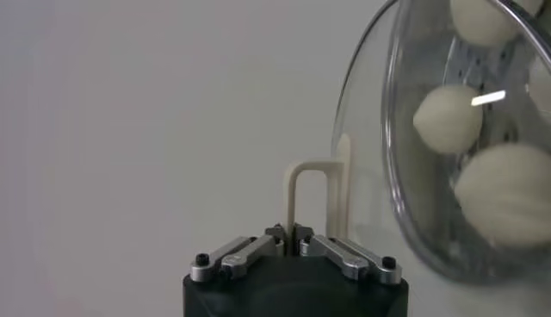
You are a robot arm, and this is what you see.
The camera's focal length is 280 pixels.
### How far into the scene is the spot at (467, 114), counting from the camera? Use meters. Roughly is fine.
Close to 0.28 meters.

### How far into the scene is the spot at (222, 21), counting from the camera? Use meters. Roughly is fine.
Close to 0.56 meters.

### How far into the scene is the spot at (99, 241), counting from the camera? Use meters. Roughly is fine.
Close to 0.56 meters.

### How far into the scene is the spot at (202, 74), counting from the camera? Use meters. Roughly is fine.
Close to 0.56 meters.

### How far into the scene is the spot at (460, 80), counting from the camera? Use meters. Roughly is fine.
Close to 0.31 meters.

